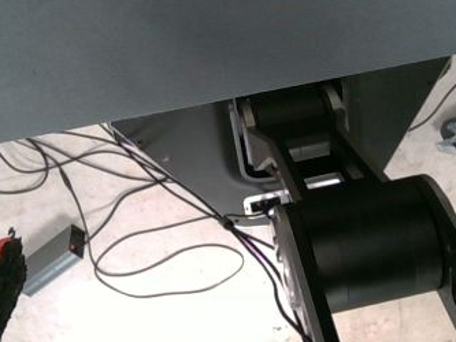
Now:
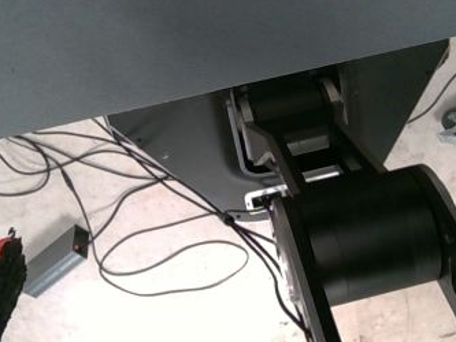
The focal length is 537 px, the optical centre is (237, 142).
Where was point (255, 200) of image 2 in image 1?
[254, 205]
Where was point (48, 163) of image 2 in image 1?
[47, 162]
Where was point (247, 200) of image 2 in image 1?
[245, 204]
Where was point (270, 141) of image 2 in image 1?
[272, 147]
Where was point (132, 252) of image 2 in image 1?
[127, 253]
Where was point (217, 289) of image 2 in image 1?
[211, 292]
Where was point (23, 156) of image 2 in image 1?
[22, 154]
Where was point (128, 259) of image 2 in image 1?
[123, 260]
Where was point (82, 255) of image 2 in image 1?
[78, 254]
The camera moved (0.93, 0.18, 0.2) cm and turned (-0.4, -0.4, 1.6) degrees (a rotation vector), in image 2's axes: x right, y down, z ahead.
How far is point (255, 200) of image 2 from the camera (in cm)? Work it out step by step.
Same point in image 1: (254, 205)
Lens distortion: small
Corrected for the turn = (254, 205) rotated by (0.4, 0.4, -1.6) degrees = (259, 201)
Shift in x = 259 - 255 = 4 px, too small to triangulate
Depth by eye ≈ 106.5 cm
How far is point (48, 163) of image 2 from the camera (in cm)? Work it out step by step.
Same point in image 1: (47, 162)
Lens distortion: small
Corrected for the turn = (47, 162) rotated by (0.4, 0.4, -1.6) degrees = (52, 163)
Shift in x = 52 - 48 = 4 px, too small to triangulate
Depth by eye ≈ 133.5 cm
